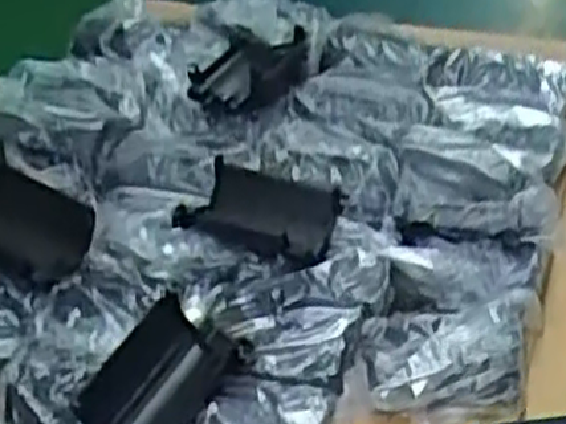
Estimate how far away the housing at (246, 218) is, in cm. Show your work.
Opposite edges: (177, 206), (327, 251)
Actual size ≈ 7.7 cm
Size in the image = √((327 − 177)² + (251 − 206)²) = 157 px
Focal length ≈ 1030 px
Distance from the camera = focal length × actual size ÷ size in the image = 1030 × 7.7 ÷ 157 = 50.5 cm
